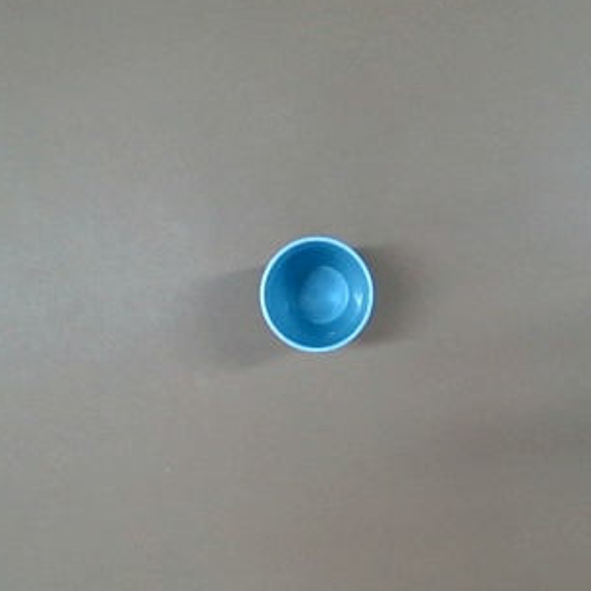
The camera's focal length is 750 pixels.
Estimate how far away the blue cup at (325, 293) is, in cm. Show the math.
Real size ≈ 8.5 cm
Endpoints: (261, 293), (373, 293)
Apparent size = 373 − 261 = 112 px
Distance = focal length × real size ÷ apparent size = 750 × 8.5 ÷ 112 = 56.9 cm
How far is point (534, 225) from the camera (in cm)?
61.2
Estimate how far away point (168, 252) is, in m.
0.612
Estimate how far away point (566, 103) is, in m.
0.601
